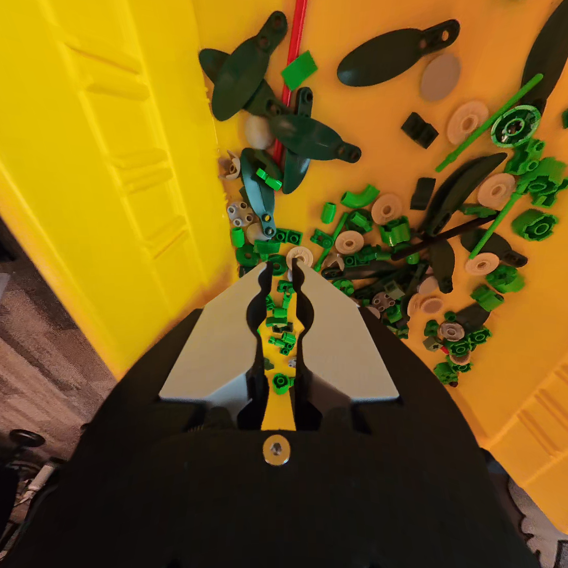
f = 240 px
The depth of the spot at (238, 9) is 0.098 m.
Of the spot at (191, 322) and the yellow bin at (117, 190), the lower depth value goes to the yellow bin at (117, 190).
The spot at (516, 324) sits deeper in the scene than the spot at (2, 145), by 0.116 m.
Seen from the camera, the spot at (541, 243) lies at a depth of 0.140 m.
Measured from the camera, the spot at (140, 168) is 0.073 m away.
The camera sees the spot at (432, 111) at a depth of 0.113 m.
